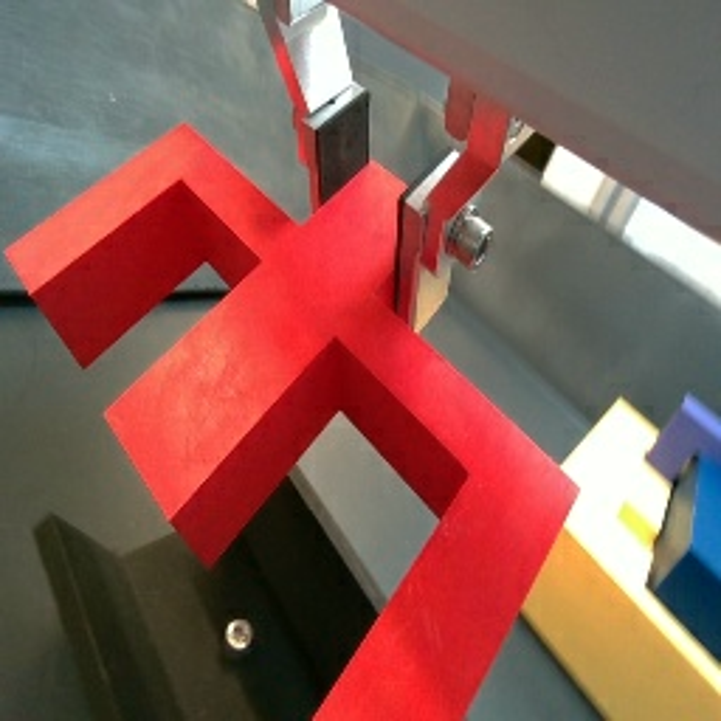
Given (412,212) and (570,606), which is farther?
(570,606)

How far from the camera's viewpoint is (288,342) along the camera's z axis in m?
0.113

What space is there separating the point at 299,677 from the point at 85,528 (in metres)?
0.100

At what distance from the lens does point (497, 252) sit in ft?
1.819

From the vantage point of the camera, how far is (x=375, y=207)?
138 mm

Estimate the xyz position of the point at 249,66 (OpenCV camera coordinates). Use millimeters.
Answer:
(-92, -195, 387)

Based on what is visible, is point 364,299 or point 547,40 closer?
point 547,40

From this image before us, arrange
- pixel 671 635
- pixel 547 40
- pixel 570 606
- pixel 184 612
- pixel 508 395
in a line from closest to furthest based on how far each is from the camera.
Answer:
pixel 547 40, pixel 184 612, pixel 671 635, pixel 570 606, pixel 508 395

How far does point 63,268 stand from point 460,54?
0.118 meters

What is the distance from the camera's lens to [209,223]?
14.4 cm

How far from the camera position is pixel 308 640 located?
0.174 meters

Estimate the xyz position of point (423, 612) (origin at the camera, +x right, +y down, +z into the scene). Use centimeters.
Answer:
(1.4, 3.6, 8.4)

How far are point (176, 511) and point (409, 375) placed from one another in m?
0.058

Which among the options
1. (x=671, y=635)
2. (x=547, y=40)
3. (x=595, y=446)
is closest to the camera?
(x=547, y=40)

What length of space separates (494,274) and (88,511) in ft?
1.609

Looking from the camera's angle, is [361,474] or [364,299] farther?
[361,474]

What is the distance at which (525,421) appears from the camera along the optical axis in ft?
1.422

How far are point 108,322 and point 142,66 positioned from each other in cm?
23.2

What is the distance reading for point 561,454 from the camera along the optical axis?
0.417 metres

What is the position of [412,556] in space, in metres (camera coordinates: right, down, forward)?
(0.034, 0.084, 0.250)

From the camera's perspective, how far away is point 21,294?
24.6cm

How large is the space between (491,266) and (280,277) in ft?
1.589

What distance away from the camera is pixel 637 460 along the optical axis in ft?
1.093
